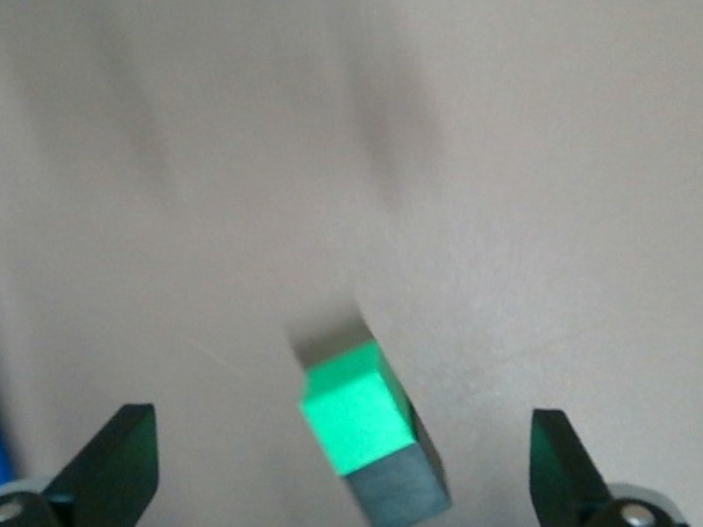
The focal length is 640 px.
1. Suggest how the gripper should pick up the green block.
grip opposite sides gently
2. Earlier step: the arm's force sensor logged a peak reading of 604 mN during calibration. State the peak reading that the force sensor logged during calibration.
The force sensor logged a peak reading of 604 mN.
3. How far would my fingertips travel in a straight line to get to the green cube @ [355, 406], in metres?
0.095 meters
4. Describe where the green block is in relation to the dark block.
The green block is right next to the dark block, touching it.
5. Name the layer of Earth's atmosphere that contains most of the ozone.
the stratosphere
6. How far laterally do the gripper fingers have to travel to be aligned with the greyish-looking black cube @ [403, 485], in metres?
right by 0.018 meters
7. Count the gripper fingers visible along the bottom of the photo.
two fingers
